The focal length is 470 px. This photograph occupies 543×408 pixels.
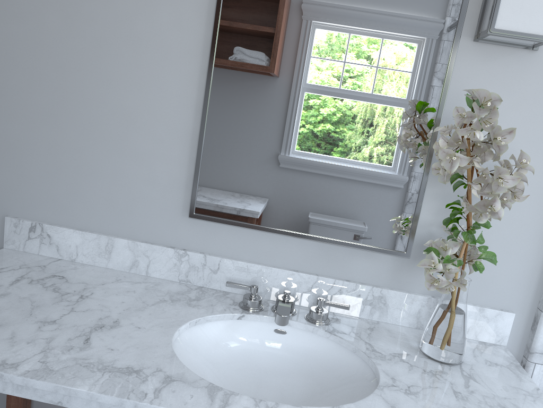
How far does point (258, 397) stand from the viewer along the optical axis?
1250 mm

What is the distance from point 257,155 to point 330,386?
2.26 ft

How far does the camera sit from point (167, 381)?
1000 mm

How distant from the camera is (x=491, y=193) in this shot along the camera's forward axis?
1087 mm

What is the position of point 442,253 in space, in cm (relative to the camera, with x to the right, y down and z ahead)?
(44, 13, 121)

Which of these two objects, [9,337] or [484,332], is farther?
[484,332]

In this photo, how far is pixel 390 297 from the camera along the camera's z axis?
146cm

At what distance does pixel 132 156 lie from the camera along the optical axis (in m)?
1.49

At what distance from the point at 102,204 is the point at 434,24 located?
3.74ft

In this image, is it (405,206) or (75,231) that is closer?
(405,206)

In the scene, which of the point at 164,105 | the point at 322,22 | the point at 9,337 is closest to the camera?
the point at 9,337

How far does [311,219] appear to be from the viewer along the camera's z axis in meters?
1.44

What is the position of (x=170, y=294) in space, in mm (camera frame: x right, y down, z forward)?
(-308, 274, 1434)

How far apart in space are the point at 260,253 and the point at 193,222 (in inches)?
9.3

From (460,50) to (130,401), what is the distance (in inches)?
48.2

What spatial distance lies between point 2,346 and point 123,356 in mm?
258

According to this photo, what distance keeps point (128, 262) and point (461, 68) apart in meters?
1.18

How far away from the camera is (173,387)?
3.23 ft

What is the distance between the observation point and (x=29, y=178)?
60.7 inches

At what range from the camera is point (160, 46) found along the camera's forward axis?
1420 millimetres

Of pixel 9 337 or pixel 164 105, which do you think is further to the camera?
pixel 164 105

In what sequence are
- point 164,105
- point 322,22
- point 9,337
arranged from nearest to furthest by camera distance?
point 9,337 → point 322,22 → point 164,105

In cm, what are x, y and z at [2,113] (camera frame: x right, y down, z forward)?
(-87, -29, 151)
